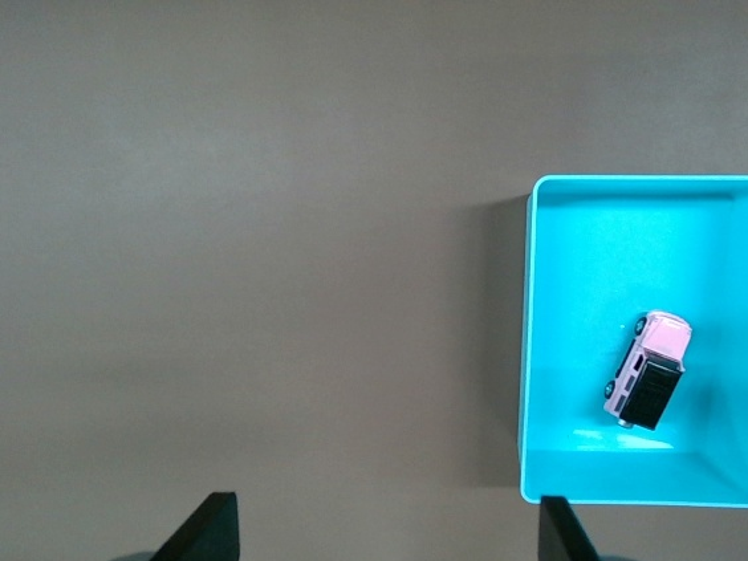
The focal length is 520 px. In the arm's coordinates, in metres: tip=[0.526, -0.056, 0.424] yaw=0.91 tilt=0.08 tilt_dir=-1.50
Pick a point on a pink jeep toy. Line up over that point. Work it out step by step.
Pink jeep toy: at (649, 370)
Going straight down, the gripper lands at: (436, 310)
Gap right in the image ≈ 0.220 m
Gap up in the image ≈ -0.057 m
Image right, in the arm's axes = (cos(yaw), sin(yaw)) = (cos(0.91), sin(0.91)) = (0.614, 0.790)
Image up, in the arm's axes = (-sin(yaw), cos(yaw)) = (-0.790, 0.614)
Move = gap right · image right + gap up · image up = 0.220 · (0.614, 0.790) + (-0.057) · (-0.790, 0.614) = (0.180, 0.139) m
New position = tip + move = (0.526, -0.056) + (0.180, 0.139) = (0.706, 0.083) m
Length of the move = √(0.180² + 0.139²) = 0.227 m
Lined up to begin with (within 0.02 m)? 0.227 ≥ 0.02, so no
